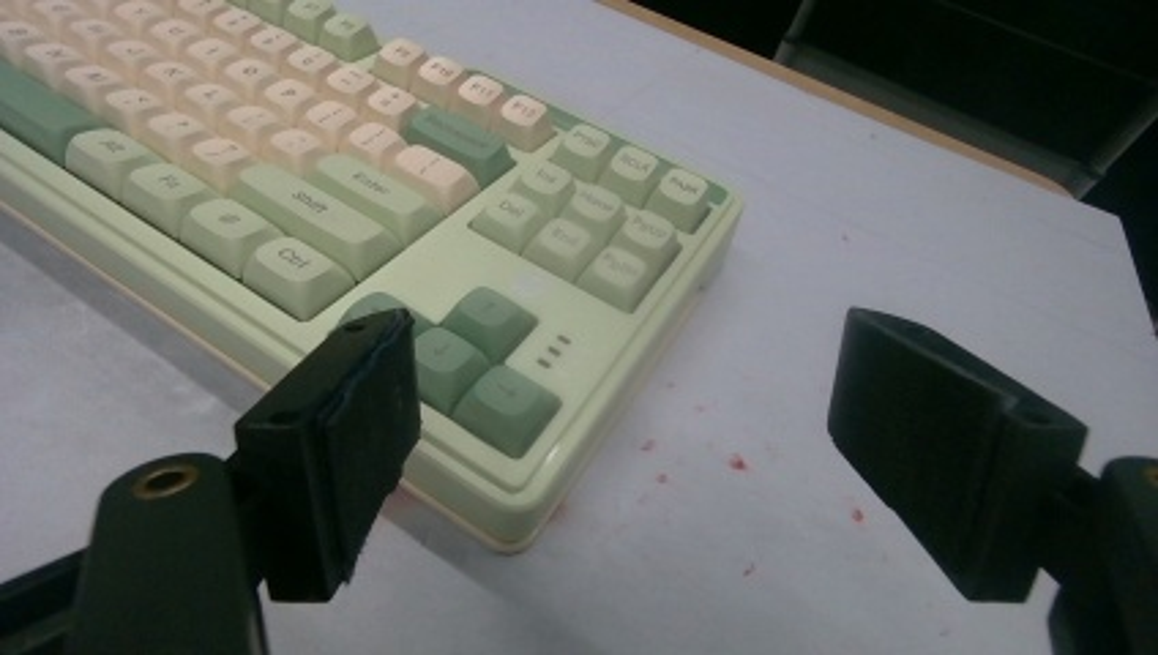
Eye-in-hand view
What does the Ctrl key at (290, 274) measure across, in cm?
2.2 centimetres
i need the depth for the Ctrl key at (290, 274)
A) 14.9 centimetres
B) 24.8 centimetres
A
